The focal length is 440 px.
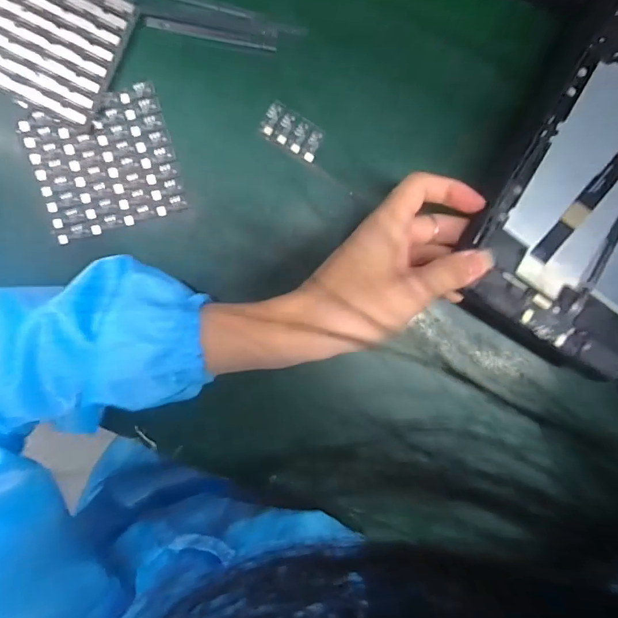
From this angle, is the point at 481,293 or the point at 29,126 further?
the point at 29,126

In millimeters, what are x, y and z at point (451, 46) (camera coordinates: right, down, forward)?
(111, -204, 340)

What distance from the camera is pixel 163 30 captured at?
0.318 m

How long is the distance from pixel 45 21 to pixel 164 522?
36.1 cm

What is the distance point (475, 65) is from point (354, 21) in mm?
99

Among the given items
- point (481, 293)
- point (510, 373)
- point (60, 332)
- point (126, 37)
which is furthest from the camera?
point (510, 373)

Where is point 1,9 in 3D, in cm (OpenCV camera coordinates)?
(-21.7, -21.1, 30.9)

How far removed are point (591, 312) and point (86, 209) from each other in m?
0.369

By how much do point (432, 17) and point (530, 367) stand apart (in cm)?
28.5

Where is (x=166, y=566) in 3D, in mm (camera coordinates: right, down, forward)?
(-81, 147, 249)

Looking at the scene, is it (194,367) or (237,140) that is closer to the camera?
(194,367)

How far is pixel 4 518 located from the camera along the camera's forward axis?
23.8 centimetres

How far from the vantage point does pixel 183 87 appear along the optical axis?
324 mm

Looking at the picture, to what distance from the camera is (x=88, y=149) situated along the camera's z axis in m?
0.324

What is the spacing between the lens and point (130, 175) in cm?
32.7

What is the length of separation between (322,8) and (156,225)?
0.697 ft

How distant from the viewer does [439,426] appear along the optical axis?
1.179 feet

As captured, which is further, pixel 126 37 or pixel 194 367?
pixel 126 37

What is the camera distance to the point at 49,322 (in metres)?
0.238

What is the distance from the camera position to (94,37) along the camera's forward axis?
1.024 ft

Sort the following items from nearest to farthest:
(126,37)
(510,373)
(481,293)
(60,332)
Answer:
1. (60,332)
2. (481,293)
3. (126,37)
4. (510,373)

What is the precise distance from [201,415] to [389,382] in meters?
0.157

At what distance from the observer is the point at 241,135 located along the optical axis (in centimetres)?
33.2
